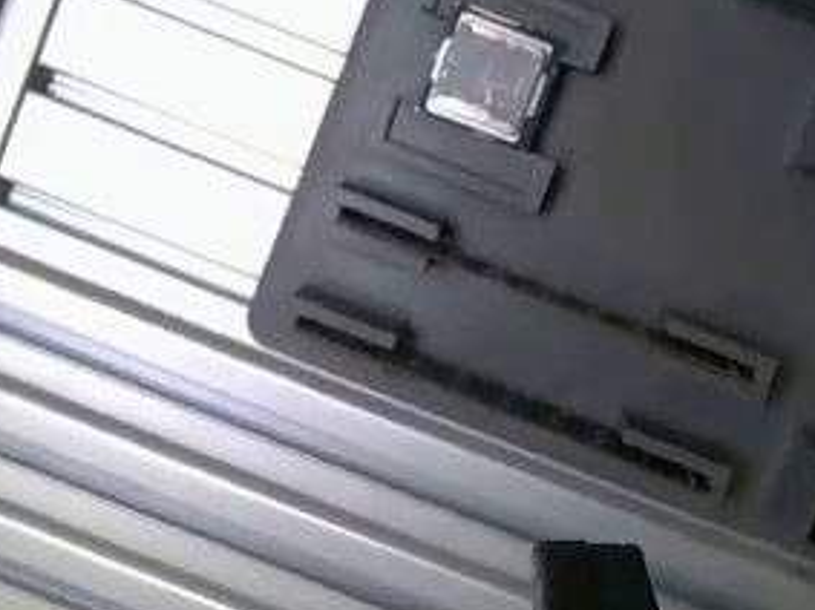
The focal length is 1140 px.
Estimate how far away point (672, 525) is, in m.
0.373
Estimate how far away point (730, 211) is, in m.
0.361
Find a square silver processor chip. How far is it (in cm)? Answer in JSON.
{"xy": [491, 73], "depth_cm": 34.9}
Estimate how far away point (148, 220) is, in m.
0.372
